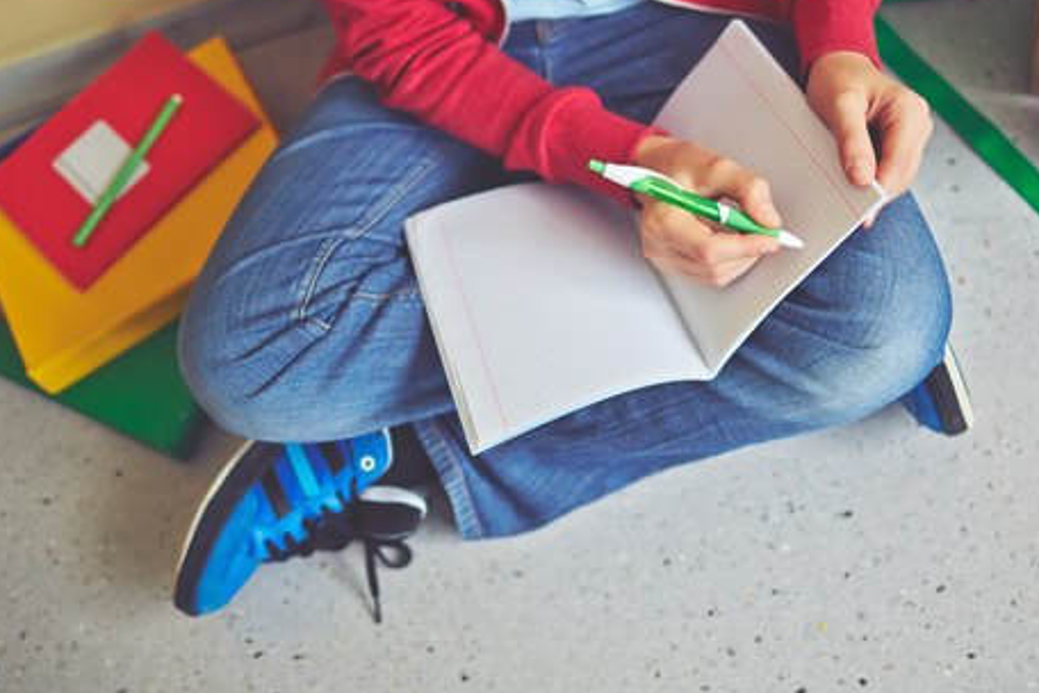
camera depth of the red notebook at x=103, y=149 (millimetres)	1294
camera range to the open notebook at x=593, y=279 (millimetres)	1044
the orange notebook at x=133, y=276 camera depth (millimetres)	1259
point x=352, y=267 camera depth (millimetres)	1066
the blue sneaker at x=295, y=516 observed depth (millimetres)	1146
